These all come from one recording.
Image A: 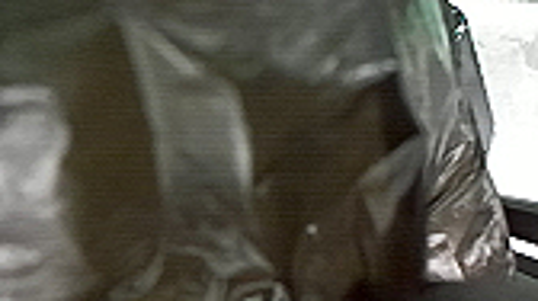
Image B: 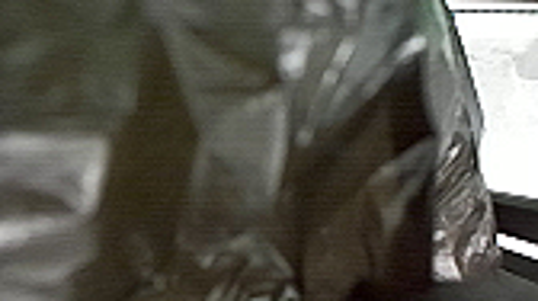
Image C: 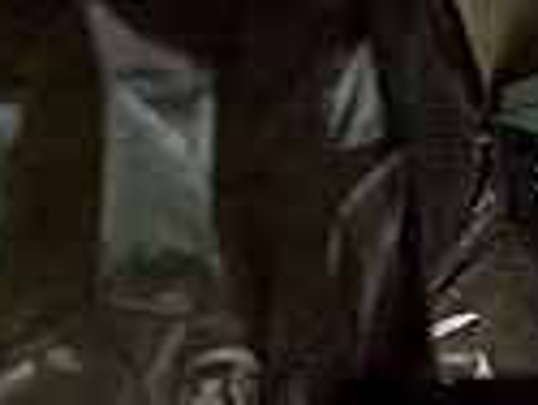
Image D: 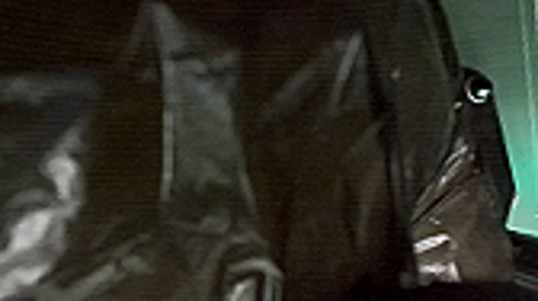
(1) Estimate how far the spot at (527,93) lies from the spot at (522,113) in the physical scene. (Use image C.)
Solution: ~5.0 centimetres
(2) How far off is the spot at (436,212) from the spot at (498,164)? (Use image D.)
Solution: ~48.1 centimetres
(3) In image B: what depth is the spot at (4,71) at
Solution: ~8.6 centimetres
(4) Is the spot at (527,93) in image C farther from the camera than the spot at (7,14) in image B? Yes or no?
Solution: yes
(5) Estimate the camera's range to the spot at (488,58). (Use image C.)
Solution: ~95.3 centimetres
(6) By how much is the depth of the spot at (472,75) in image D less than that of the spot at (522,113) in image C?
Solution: 33.2 centimetres
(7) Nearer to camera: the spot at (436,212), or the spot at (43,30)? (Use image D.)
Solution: the spot at (43,30)
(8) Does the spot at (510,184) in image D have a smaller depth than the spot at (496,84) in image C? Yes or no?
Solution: yes
